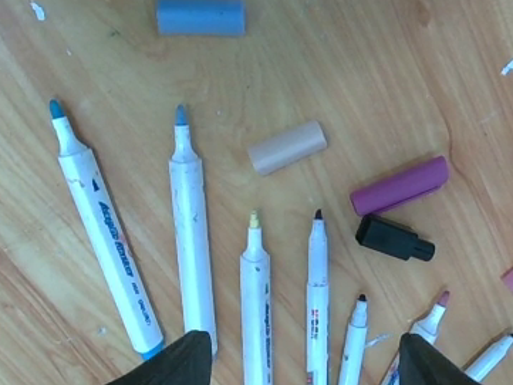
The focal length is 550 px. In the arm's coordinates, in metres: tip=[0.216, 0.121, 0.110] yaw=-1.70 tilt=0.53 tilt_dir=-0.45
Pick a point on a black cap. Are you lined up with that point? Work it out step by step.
Black cap: pixel (382, 236)
Where the gripper would land: (270, 240)
Offset right in the image ~ 0.047 m
Offset up in the image ~ 0.003 m
Image right, in the arm's axes = (cos(yaw), sin(yaw)) = (cos(-1.70), sin(-1.70)) = (-0.129, -0.992)
Image up, in the arm's axes = (-sin(yaw), cos(yaw)) = (0.992, -0.129)
Move = offset right * image right + offset up * image up = 0.047 * (-0.129, -0.992) + 0.003 * (0.992, -0.129) = (-0.003, -0.047) m
Target = tip + move = (0.216, 0.121) + (-0.003, -0.047) = (0.213, 0.074) m
Distance to move = sqrt((-0.003)**2 + (-0.047)**2) = 0.047 m
Lined up (within 0.02 m)? 0.047 >= 0.02, so no
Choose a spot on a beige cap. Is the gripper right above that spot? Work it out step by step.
Beige cap: pixel (304, 141)
Where the gripper would land: (270, 240)
Offset right in the image ~ 0.015 m
Offset up in the image ~ 0.043 m
Image right, in the arm's axes = (cos(yaw), sin(yaw)) = (cos(-1.70), sin(-1.70)) = (-0.129, -0.992)
Image up, in the arm's axes = (-sin(yaw), cos(yaw)) = (0.992, -0.129)
Move = offset right * image right + offset up * image up = 0.015 * (-0.129, -0.992) + 0.043 * (0.992, -0.129) = (0.041, -0.020) m
Target = tip + move = (0.216, 0.121) + (0.041, -0.020) = (0.257, 0.101) m
Distance to move = sqrt(0.041**2 + (-0.020)**2) = 0.046 m
Lined up (within 0.02 m)? 0.046 >= 0.02, so no
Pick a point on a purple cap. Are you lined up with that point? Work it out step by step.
Purple cap: pixel (427, 176)
Where the gripper would land: (270, 240)
Offset right in the image ~ 0.065 m
Offset up in the image ~ 0.028 m
Image right, in the arm's axes = (cos(yaw), sin(yaw)) = (cos(-1.70), sin(-1.70)) = (-0.129, -0.992)
Image up, in the arm's axes = (-sin(yaw), cos(yaw)) = (0.992, -0.129)
Move = offset right * image right + offset up * image up = 0.065 * (-0.129, -0.992) + 0.028 * (0.992, -0.129) = (0.019, -0.068) m
Target = tip + move = (0.216, 0.121) + (0.019, -0.068) = (0.235, 0.053) m
Distance to move = sqrt(0.019**2 + (-0.068)**2) = 0.071 m
Lined up (within 0.02 m)? 0.071 >= 0.02, so no
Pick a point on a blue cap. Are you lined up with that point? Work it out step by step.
Blue cap: pixel (184, 16)
Where the gripper would land: (270, 240)
Offset right in the image ~ -0.028 m
Offset up in the image ~ 0.087 m
Image right, in the arm's axes = (cos(yaw), sin(yaw)) = (cos(-1.70), sin(-1.70)) = (-0.129, -0.992)
Image up, in the arm's axes = (-sin(yaw), cos(yaw)) = (0.992, -0.129)
Move = offset right * image right + offset up * image up = -0.028 * (-0.129, -0.992) + 0.087 * (0.992, -0.129) = (0.090, 0.017) m
Target = tip + move = (0.216, 0.121) + (0.090, 0.017) = (0.306, 0.138) m
Distance to move = sqrt(0.090**2 + 0.017**2) = 0.092 m
Lined up (within 0.02 m)? 0.092 >= 0.02, so no
